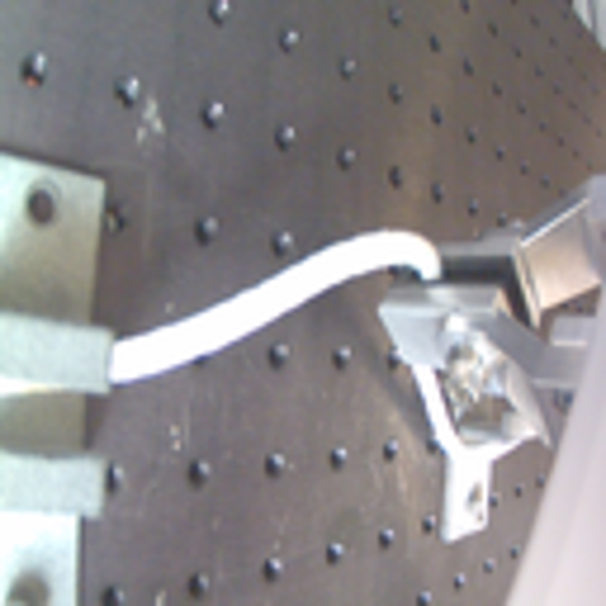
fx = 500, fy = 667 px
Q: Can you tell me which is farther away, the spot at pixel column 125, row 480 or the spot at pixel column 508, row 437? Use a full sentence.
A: Of the two, the spot at pixel column 125, row 480 and the spot at pixel column 508, row 437, the farther is the spot at pixel column 508, row 437.
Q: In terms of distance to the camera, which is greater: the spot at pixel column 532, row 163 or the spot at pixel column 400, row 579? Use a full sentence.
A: Comparing the spot at pixel column 532, row 163 with the spot at pixel column 400, row 579, the object at greater depth is the spot at pixel column 532, row 163.
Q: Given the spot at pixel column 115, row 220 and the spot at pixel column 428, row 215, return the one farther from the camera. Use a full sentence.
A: Out of the spot at pixel column 115, row 220 and the spot at pixel column 428, row 215, the one further from the camera is the spot at pixel column 428, row 215.
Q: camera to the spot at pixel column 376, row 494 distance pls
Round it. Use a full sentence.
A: Measured from the camera, the spot at pixel column 376, row 494 is 17 cm away.
